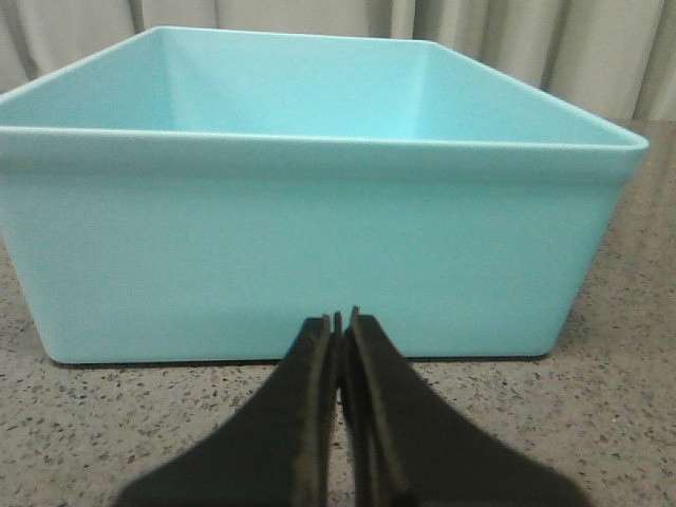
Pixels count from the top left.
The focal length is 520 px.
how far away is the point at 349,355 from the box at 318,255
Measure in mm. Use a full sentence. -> The 3D distance between the box at 318,255 and the point at 349,355 comes to 85 mm.
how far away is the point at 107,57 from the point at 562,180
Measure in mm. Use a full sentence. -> The 3D distance between the point at 562,180 and the point at 107,57 comes to 262 mm.
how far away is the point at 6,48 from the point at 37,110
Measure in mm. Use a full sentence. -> The 3D distance between the point at 37,110 and the point at 6,48 comes to 510 mm.
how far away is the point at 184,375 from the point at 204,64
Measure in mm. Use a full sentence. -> The 3D distance between the point at 204,64 and the point at 184,375 comes to 315 mm.
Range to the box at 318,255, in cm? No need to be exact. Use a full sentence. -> The range from the camera to the box at 318,255 is 19 cm.
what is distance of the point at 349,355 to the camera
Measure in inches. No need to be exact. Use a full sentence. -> The point at 349,355 lies at roughly 4 in from the camera.
